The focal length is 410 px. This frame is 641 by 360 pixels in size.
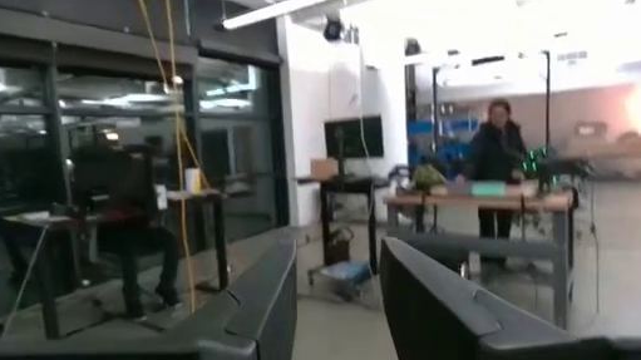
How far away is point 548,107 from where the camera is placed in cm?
488.1

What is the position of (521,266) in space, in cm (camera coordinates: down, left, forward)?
(72.2, -166.9, 343.6)

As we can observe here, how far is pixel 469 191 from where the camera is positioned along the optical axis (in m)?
2.896

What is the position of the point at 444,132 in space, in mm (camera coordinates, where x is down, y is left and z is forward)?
(-610, -1590, 5305)

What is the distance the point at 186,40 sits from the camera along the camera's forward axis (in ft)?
13.957

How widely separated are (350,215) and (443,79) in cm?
206.3

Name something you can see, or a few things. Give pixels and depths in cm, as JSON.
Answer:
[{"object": "person", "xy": [497, 147], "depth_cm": 317.3}]

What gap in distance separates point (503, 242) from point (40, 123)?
153.85 inches

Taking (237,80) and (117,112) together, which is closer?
(117,112)

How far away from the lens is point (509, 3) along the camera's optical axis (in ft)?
14.647

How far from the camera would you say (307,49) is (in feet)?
17.766

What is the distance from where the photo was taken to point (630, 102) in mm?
4616

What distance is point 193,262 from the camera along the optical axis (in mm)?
4316

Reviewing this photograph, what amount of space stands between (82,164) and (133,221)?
0.508 meters

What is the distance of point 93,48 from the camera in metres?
3.628

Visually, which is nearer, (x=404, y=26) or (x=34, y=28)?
(x=34, y=28)

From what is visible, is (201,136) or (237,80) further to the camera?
(237,80)

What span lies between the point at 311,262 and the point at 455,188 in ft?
6.289
